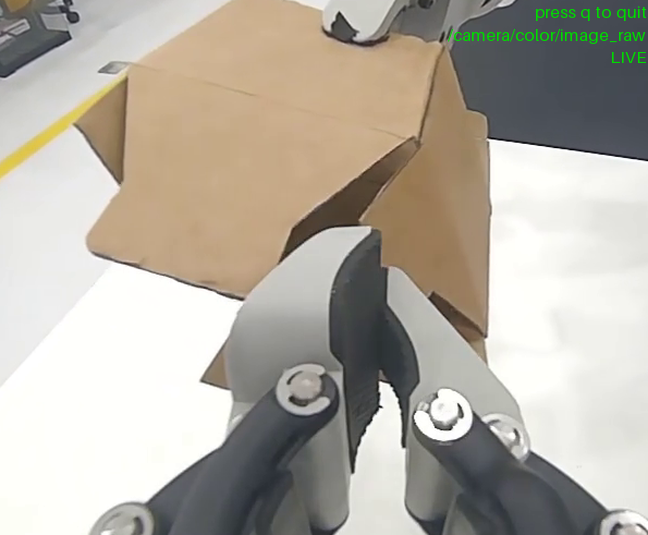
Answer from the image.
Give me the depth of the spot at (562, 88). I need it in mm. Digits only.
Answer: 1091
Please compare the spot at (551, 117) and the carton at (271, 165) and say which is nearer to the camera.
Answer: carton at (271, 165)
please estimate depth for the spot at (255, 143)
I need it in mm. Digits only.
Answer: 134
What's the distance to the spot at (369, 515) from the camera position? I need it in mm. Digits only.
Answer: 362
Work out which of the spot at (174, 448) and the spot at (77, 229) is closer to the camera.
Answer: spot at (174, 448)
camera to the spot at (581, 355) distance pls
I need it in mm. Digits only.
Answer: 421
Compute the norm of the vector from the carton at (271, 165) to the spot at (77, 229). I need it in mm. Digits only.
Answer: 1778
